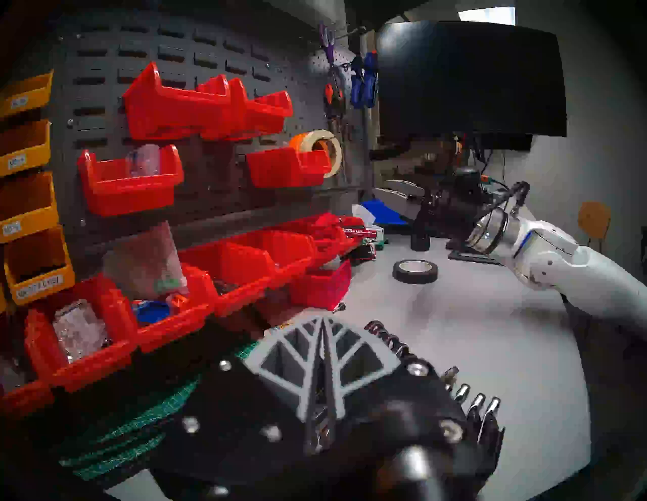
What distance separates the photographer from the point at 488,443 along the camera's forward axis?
0.187 metres

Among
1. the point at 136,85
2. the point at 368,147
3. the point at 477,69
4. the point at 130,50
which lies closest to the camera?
the point at 136,85

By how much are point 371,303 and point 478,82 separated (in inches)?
28.81

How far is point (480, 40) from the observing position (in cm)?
59.2

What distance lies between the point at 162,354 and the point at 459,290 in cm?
59.6

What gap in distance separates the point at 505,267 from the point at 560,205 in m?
1.889

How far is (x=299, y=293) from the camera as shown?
0.508 m

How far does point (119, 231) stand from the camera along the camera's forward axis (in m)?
0.352

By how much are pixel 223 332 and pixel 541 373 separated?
0.498m

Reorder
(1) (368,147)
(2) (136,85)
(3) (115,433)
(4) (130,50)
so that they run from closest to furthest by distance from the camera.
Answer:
(3) (115,433) < (2) (136,85) < (4) (130,50) < (1) (368,147)

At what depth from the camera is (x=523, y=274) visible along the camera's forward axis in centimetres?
34.8

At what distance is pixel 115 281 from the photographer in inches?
12.37

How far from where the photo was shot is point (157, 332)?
25.1 cm

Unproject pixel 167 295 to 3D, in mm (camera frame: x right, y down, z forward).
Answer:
(-210, 60, 314)

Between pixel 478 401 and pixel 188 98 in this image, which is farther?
pixel 188 98

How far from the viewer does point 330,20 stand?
848 mm

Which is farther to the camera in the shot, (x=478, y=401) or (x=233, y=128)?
(x=233, y=128)

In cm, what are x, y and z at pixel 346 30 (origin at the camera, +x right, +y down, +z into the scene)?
(9.8, -89.9, 87.0)

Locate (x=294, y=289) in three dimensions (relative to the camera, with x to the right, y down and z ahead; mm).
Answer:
(-59, 79, 510)

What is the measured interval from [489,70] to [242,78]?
0.711 metres

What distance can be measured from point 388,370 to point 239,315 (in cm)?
47.0

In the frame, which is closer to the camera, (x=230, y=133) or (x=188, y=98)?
(x=188, y=98)

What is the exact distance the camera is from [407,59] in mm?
662
